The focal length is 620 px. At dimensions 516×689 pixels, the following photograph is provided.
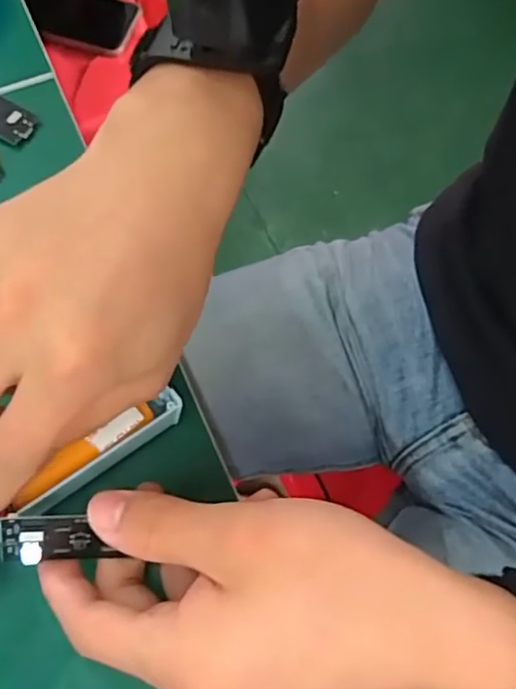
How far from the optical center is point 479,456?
1.432 ft

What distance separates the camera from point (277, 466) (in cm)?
48.8

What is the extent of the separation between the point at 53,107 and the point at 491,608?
0.329m

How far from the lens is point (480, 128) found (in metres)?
1.289

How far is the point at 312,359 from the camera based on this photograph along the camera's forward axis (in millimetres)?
454

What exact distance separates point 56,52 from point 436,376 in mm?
546

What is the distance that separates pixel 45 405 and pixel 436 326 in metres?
0.311

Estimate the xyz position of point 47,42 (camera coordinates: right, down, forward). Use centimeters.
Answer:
(-24.0, -34.1, 66.7)

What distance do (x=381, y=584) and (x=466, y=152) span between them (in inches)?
49.25

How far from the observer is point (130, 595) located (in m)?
0.227

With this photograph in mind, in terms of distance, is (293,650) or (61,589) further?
(61,589)

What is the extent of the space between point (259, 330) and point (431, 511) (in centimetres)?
18.1

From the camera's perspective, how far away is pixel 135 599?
226mm

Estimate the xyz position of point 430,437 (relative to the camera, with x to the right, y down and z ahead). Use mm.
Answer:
(115, 65, 450)

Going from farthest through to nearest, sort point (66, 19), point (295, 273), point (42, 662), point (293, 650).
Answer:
1. point (66, 19)
2. point (295, 273)
3. point (42, 662)
4. point (293, 650)

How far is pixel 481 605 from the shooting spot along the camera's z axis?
0.207 meters

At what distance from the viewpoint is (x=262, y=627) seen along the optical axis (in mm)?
185

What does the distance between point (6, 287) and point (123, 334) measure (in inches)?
1.63

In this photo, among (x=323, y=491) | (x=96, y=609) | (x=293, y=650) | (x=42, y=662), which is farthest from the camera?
(x=323, y=491)

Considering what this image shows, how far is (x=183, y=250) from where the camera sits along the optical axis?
21.7cm

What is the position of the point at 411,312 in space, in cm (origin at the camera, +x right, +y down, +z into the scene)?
(10.5, -2.3, 46.1)

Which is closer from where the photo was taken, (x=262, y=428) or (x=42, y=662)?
(x=42, y=662)

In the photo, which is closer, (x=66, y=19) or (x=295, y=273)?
(x=295, y=273)
